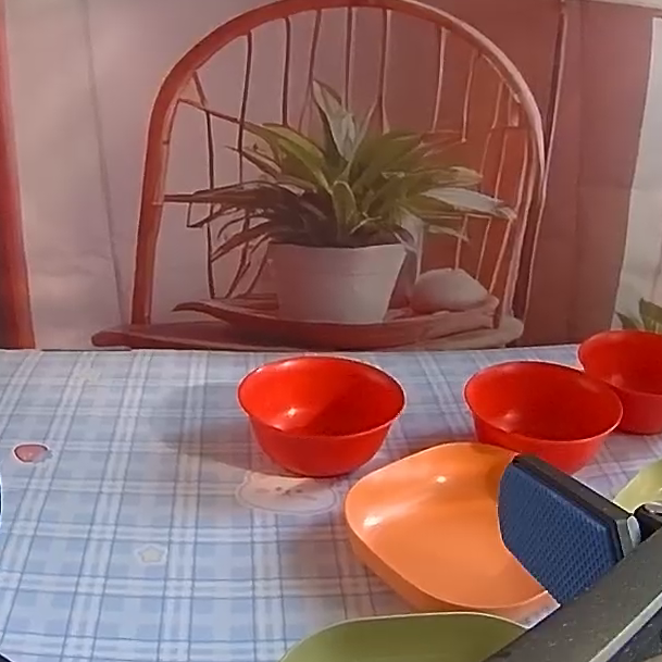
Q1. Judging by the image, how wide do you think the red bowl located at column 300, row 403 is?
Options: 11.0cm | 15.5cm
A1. 11.0cm

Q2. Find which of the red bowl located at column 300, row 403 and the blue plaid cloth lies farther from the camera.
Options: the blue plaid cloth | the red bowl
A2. the red bowl

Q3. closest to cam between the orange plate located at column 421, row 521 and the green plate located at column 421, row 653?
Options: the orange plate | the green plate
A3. the green plate

